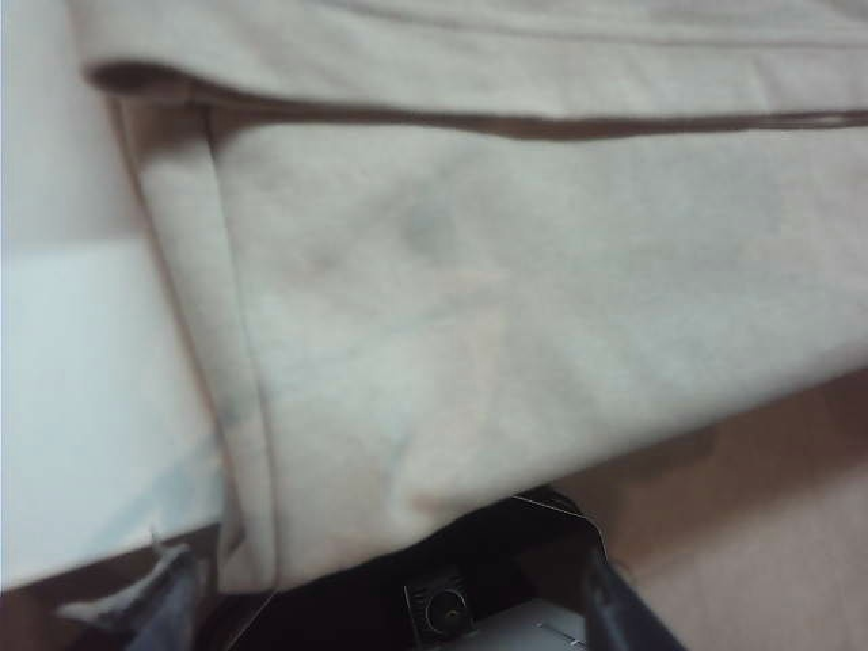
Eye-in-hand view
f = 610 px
Which way is the T-shirt at 191,312 from the hand, and how far along each of the hand's axes? [millimeters] Reply in plain English.
Answer:
Looks like 42 millimetres left, 22 millimetres up and 44 millimetres forward.
